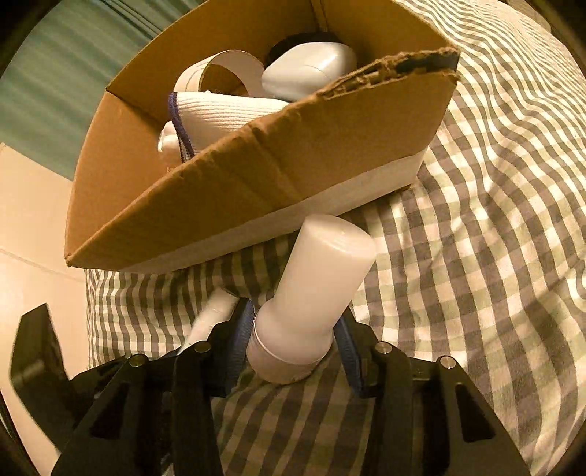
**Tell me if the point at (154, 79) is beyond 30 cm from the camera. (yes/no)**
no

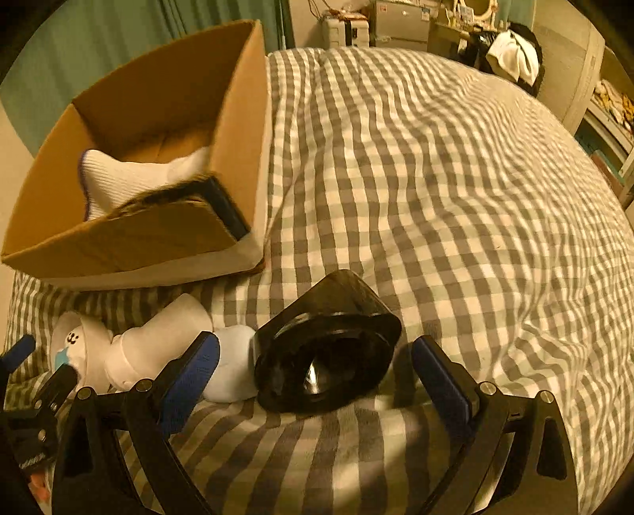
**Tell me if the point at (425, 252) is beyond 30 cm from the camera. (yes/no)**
no

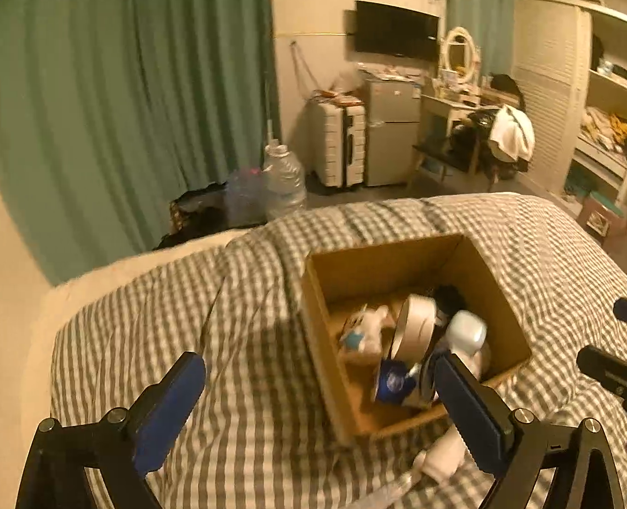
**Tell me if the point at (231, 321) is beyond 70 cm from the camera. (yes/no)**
no

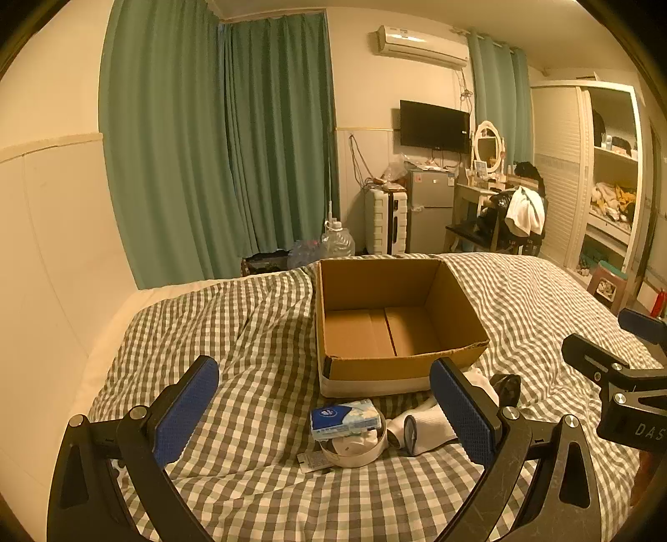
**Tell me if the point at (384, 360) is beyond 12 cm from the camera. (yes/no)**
yes

